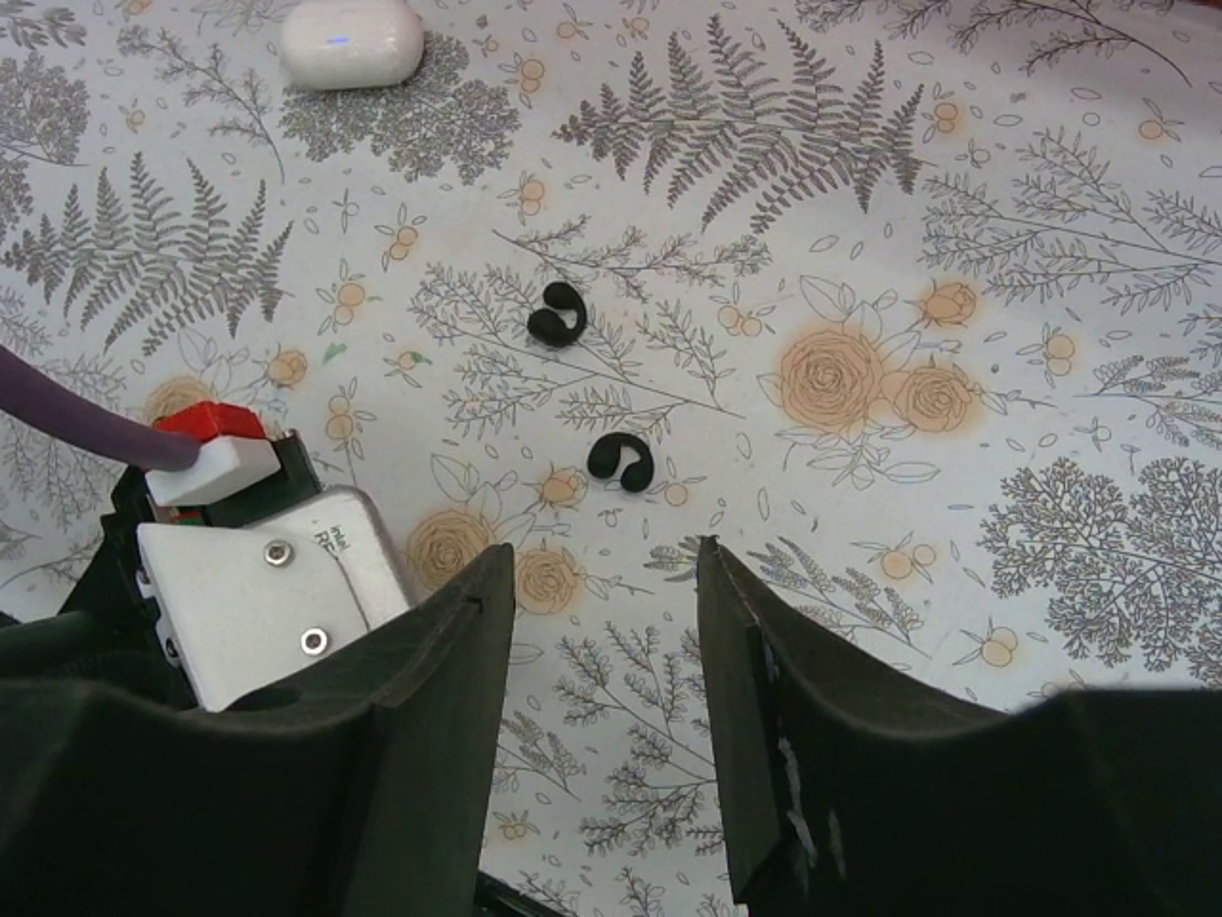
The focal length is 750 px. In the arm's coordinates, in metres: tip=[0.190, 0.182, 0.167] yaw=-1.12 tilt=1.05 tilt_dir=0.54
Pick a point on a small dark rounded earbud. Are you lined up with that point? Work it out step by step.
Small dark rounded earbud: at (604, 457)
Spot straight below the gripper: (672, 580)
Offset right in the picture ≈ -0.026 m
Offset up in the picture ≈ 0.048 m
Picture right, in the arm's axes = (cos(yaw), sin(yaw)) = (cos(-1.12), sin(-1.12)) = (0.436, -0.900)
Picture up, in the arm's axes = (-sin(yaw), cos(yaw)) = (0.900, 0.436)
Move = offset right × picture right + offset up × picture up = -0.026 × (0.436, -0.900) + 0.048 × (0.900, 0.436) = (0.032, 0.044) m
Goal = tip + move = (0.190, 0.182) + (0.032, 0.044) = (0.222, 0.226) m
Distance to move = √(0.032² + 0.044²) = 0.054 m
Lined up (within 0.02 m)? 0.054 ≥ 0.02, so no
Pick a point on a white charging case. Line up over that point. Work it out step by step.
White charging case: at (337, 42)
Spot straight below the gripper: (672, 580)
Offset right in the picture ≈ -0.144 m
Offset up in the picture ≈ 0.237 m
Picture right, in the arm's axes = (cos(yaw), sin(yaw)) = (cos(-1.12), sin(-1.12)) = (0.436, -0.900)
Picture up, in the arm's axes = (-sin(yaw), cos(yaw)) = (0.900, 0.436)
Move = offset right × picture right + offset up × picture up = -0.144 × (0.436, -0.900) + 0.237 × (0.900, 0.436) = (0.151, 0.233) m
Goal = tip + move = (0.190, 0.182) + (0.151, 0.233) = (0.341, 0.415) m
Distance to move = √(0.151² + 0.233²) = 0.278 m
Lined up to begin with (within 0.02 m)? 0.278 ≥ 0.02, so no
